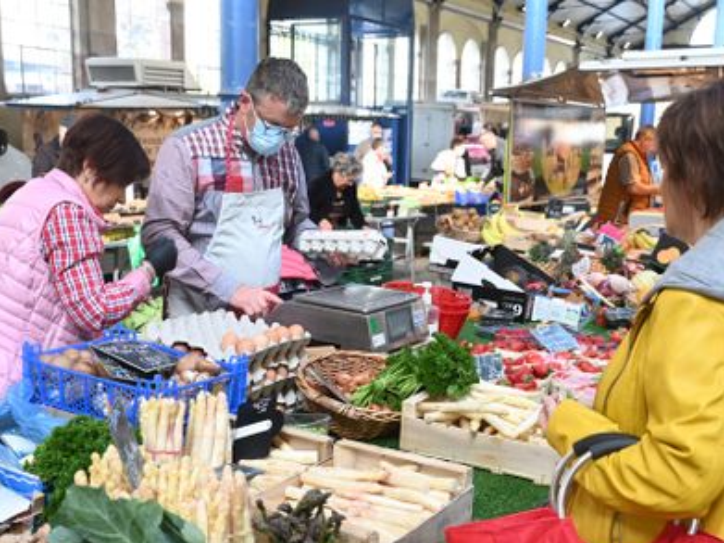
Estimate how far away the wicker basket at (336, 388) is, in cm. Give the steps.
Endpoints: (305, 401), (400, 401)
Actual span ~ 30.9 cm
Apparent span = 400 - 305 = 95 px
Focal length ~ 940 px
Depth = focal length * actual span / apparent span = 940 * 30.9 / 95 = 305.7 cm
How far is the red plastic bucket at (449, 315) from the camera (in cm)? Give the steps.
Endpoints: (451, 287), (451, 338)
Actual span ~ 23.3 cm
Apparent span = 338 - 287 = 51 px
Depth = focal length * actual span / apparent span = 940 * 23.3 / 51 = 429.5 cm
